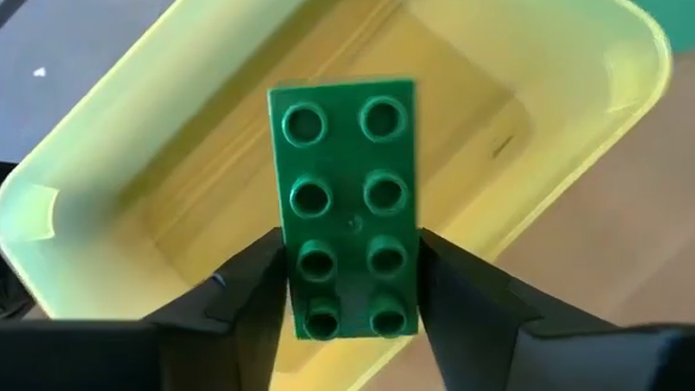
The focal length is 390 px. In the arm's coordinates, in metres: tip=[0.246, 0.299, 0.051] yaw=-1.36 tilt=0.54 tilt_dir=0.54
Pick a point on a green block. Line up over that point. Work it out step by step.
Green block: at (343, 124)
Where the gripper would land: (356, 247)
Offset right in the image ≈ 0.002 m
Offset up in the image ≈ 0.026 m
Image right, in the arm's axes = (cos(yaw), sin(yaw)) = (cos(-1.36), sin(-1.36)) = (0.209, -0.978)
Image up, in the arm's axes = (-sin(yaw), cos(yaw)) = (0.978, 0.209)
Move = offset right × image right + offset up × image up = 0.002 × (0.209, -0.978) + 0.026 × (0.978, 0.209) = (0.026, 0.003) m
Goal = tip + move = (0.246, 0.299) + (0.026, 0.003) = (0.272, 0.302) m
Distance to move = √(0.026² + 0.003²) = 0.026 m
Lined up before moving (within 0.02 m)? 0.026 ≥ 0.02, so no
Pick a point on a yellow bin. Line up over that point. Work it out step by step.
Yellow bin: at (137, 199)
Where the gripper would land: (356, 247)
Offset right in the image ≈ -0.110 m
Offset up in the image ≈ 0.022 m
Image right, in the arm's axes = (cos(yaw), sin(yaw)) = (cos(-1.36), sin(-1.36)) = (0.209, -0.978)
Image up, in the arm's axes = (-sin(yaw), cos(yaw)) = (0.978, 0.209)
Move = offset right × image right + offset up × image up = -0.110 × (0.209, -0.978) + 0.022 × (0.978, 0.209) = (-0.001, 0.112) m
Goal = tip + move = (0.246, 0.299) + (-0.001, 0.112) = (0.245, 0.411) m
Distance to move = √((-0.001)² + 0.112²) = 0.112 m
Lined up before moving (within 0.02 m)? 0.112 ≥ 0.02, so no
